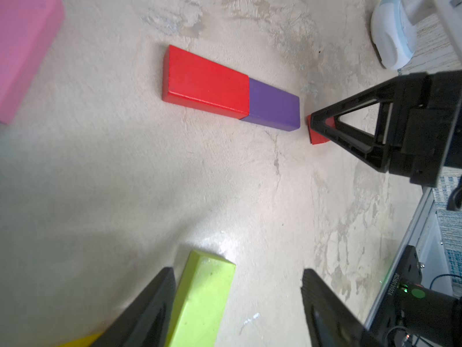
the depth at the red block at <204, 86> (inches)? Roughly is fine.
5
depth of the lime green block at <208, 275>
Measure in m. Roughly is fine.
0.12
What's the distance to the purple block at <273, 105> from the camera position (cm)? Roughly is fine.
16
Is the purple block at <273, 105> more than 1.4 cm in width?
Yes
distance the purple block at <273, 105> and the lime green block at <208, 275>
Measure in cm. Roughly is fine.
13
